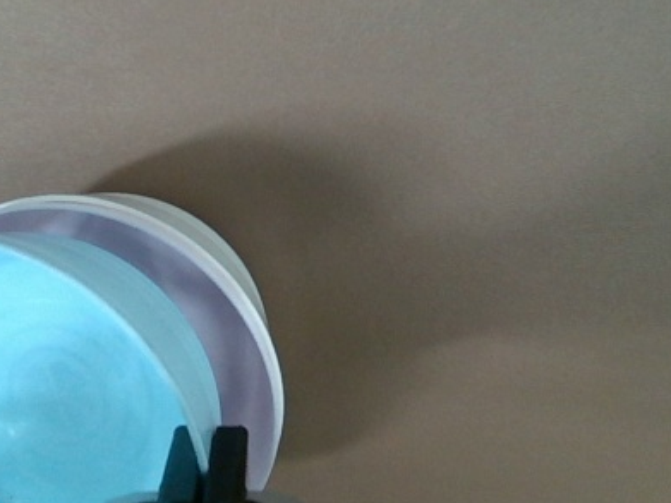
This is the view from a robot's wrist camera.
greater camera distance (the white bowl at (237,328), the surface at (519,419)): The surface at (519,419)
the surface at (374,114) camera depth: 20 cm
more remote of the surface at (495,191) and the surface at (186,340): The surface at (495,191)
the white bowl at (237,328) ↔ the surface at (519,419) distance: 10 cm
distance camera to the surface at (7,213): 20 cm
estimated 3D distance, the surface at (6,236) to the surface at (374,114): 11 cm
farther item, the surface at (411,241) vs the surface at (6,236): The surface at (411,241)
